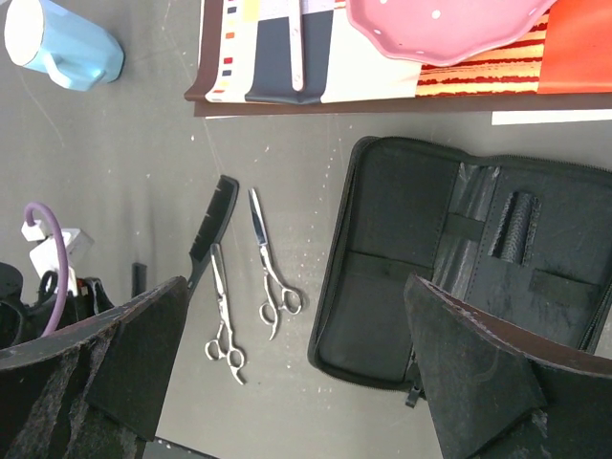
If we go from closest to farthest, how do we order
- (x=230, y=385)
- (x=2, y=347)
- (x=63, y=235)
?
(x=2, y=347) → (x=63, y=235) → (x=230, y=385)

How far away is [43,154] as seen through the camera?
62.5cm

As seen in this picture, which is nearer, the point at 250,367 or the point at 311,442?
the point at 311,442

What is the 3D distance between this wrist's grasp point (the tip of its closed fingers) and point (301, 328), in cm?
26.4

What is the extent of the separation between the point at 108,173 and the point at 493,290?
1.707ft

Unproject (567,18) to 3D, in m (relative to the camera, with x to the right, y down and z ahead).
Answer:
(0.194, -0.159, 0.275)

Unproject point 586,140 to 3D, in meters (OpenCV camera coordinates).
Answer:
(0.210, -0.069, 0.277)

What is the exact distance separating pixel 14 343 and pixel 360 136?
389 millimetres

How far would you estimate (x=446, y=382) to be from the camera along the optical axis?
109mm

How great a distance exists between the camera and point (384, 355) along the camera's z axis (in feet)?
1.13

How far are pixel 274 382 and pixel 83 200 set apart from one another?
0.41 meters

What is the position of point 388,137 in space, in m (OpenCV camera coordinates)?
(0.072, -0.083, 0.326)

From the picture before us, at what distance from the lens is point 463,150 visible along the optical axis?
0.32m

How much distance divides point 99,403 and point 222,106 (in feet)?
1.32

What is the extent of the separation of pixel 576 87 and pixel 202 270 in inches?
16.02

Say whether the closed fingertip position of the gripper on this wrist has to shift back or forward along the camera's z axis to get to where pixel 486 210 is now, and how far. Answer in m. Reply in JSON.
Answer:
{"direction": "forward", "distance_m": 0.155}

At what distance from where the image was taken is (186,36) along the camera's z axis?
461mm

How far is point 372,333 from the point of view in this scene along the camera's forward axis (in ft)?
1.14

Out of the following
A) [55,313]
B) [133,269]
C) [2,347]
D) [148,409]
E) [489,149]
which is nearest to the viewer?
[148,409]

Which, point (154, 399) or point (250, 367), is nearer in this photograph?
point (154, 399)

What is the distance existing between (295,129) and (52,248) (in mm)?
292

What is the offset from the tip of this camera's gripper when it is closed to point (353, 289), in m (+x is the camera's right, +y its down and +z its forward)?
(0.049, 0.034, 0.208)

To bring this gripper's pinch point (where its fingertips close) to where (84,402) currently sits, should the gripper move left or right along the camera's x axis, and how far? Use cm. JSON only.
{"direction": "left", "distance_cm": 4.3}

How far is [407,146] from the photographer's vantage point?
320 millimetres

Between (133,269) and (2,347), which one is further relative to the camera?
(133,269)

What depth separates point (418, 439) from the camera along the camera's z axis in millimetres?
346

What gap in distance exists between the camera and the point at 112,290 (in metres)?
0.55
